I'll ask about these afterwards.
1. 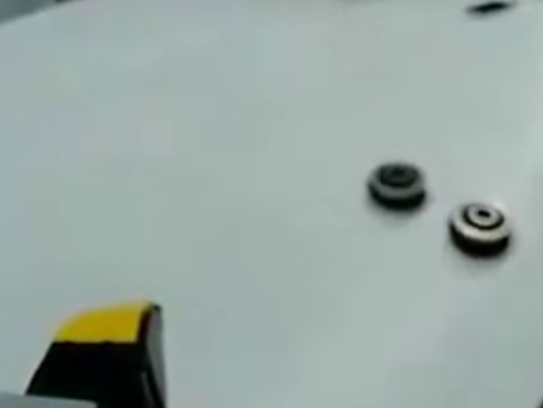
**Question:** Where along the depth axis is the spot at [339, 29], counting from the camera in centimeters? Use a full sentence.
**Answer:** From where the picture was taken, the spot at [339, 29] is about 63.3 centimeters away.

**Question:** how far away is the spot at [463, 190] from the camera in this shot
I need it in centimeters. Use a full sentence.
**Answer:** Looking through the camera, the spot at [463, 190] is about 32.0 centimeters away.

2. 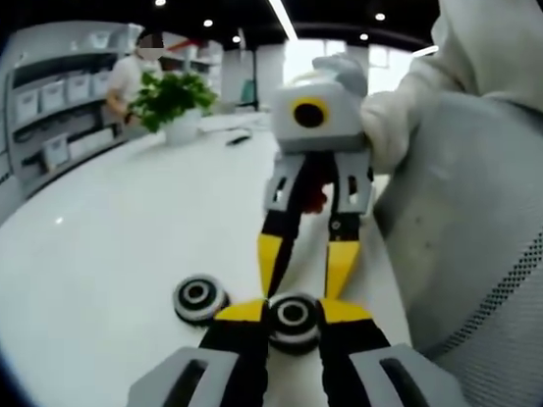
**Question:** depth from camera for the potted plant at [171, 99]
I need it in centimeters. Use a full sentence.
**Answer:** The picture puts the potted plant at [171, 99] at a depth of 61.8 centimeters.

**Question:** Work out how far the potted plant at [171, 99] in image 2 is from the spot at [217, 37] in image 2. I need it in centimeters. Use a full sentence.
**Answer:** The potted plant at [171, 99] in image 2 and the spot at [217, 37] in image 2 sit about 471.1 centimeters from each other.

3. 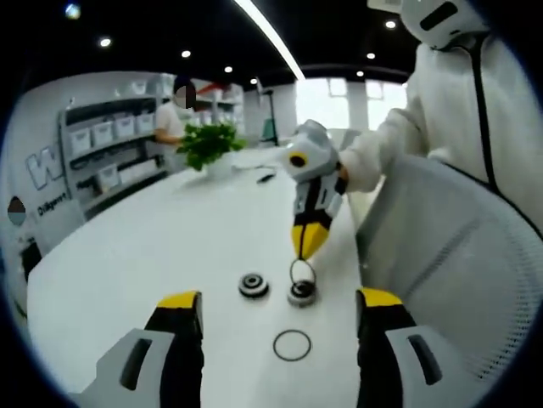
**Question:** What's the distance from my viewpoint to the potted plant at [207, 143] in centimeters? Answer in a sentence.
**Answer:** The distance from the camera to the potted plant at [207, 143] comes out to 76.6 centimeters.

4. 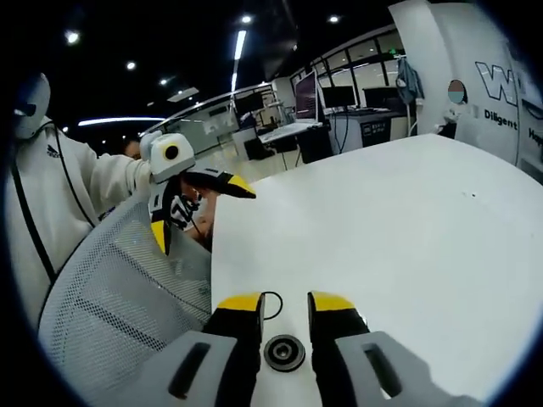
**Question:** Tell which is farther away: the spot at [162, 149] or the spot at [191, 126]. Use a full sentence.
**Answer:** Between the spot at [162, 149] and the spot at [191, 126], the greater distance from the camera belongs to the spot at [191, 126].

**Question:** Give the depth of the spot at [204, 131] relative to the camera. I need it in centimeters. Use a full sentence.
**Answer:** In this image, the depth of the spot at [204, 131] is roughly 478.2 centimeters.

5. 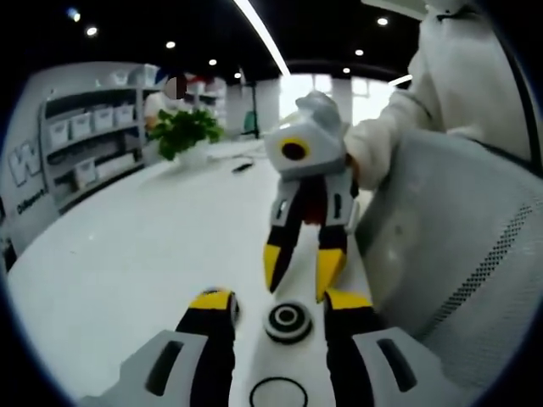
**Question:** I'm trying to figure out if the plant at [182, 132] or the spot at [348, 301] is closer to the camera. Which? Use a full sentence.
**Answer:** Comparing the plant at [182, 132] with the spot at [348, 301], the nearer to the camera is the spot at [348, 301].

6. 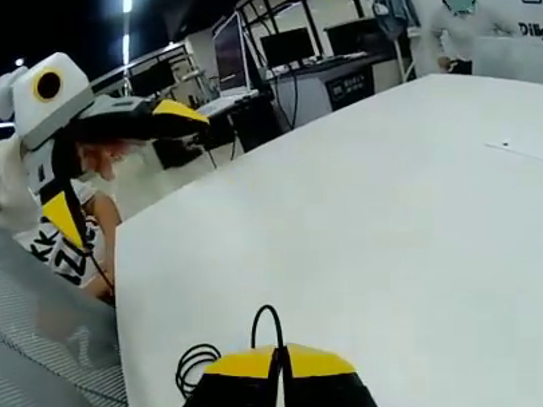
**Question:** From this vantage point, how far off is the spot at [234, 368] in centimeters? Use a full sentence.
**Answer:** Looking through the camera, the spot at [234, 368] is about 8.1 centimeters away.

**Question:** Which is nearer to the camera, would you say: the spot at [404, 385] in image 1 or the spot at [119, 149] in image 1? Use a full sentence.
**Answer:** The spot at [404, 385] in image 1 and the spot at [119, 149] in image 1 differ in depth, and the closer of them is the spot at [404, 385] in image 1.

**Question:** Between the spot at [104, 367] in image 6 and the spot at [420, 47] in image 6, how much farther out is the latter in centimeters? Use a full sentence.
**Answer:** The distance from the camera to the spot at [420, 47] in image 6 exceeds that to the spot at [104, 367] in image 6 by 171.8 centimeters.

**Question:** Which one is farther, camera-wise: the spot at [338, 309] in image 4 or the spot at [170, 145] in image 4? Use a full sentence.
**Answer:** Of the spot at [338, 309] in image 4 and the spot at [170, 145] in image 4, the one with the larger depth is the spot at [170, 145] in image 4.

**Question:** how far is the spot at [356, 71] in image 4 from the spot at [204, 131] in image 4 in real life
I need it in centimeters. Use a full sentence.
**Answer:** The 3D distance between the spot at [204, 131] in image 4 and the spot at [356, 71] in image 4 comes to 451.5 centimeters.

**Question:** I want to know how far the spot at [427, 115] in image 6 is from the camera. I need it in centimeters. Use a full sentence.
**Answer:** Along the camera's viewing axis, the spot at [427, 115] in image 6 is 53.0 centimeters out.

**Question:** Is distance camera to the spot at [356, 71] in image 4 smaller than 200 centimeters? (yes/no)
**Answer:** no

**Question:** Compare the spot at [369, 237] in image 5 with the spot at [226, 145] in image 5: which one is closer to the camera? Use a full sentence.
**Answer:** In the comparison between the spot at [369, 237] in image 5 and the spot at [226, 145] in image 5, the closer to the camera is the spot at [369, 237] in image 5.

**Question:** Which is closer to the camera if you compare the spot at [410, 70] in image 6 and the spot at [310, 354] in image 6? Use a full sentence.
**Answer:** In the depth comparison of the spot at [410, 70] in image 6 and the spot at [310, 354] in image 6, the closer one is the spot at [310, 354] in image 6.

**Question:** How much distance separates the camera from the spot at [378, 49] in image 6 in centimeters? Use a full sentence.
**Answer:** The picture puts the spot at [378, 49] in image 6 at a depth of 216.8 centimeters.

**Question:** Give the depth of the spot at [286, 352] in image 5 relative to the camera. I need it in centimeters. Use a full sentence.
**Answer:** The distance from the camera to the spot at [286, 352] in image 5 comes out to 11.8 centimeters.

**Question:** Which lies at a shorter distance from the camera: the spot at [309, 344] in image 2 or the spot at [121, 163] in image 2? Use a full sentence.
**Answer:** In the comparison between the spot at [309, 344] in image 2 and the spot at [121, 163] in image 2, the closer to the camera is the spot at [309, 344] in image 2.

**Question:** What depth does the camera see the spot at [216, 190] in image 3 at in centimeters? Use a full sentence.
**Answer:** From where the picture was taken, the spot at [216, 190] in image 3 is about 72.0 centimeters away.

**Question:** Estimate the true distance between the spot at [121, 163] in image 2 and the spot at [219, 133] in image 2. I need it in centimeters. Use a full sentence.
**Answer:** The vector from the spot at [121, 163] in image 2 to the spot at [219, 133] in image 2 has a length of 42.3 centimeters.

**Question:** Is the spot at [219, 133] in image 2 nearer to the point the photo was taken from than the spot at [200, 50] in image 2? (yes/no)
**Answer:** yes

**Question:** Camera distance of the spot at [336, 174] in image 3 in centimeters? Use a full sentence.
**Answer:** The estimated depth of the spot at [336, 174] in image 3 from the camera is 24.7 centimeters.

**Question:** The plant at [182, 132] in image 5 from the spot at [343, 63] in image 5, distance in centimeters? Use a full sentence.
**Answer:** The distance of the plant at [182, 132] in image 5 from the spot at [343, 63] in image 5 is about 464.2 centimeters.

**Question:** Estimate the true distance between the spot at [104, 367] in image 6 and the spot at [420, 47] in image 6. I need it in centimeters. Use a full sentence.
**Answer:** In the real scene, the spot at [104, 367] in image 6 and the spot at [420, 47] in image 6 are separated by 274.8 centimeters, point to point.

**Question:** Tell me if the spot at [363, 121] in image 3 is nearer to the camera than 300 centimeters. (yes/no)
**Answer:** no

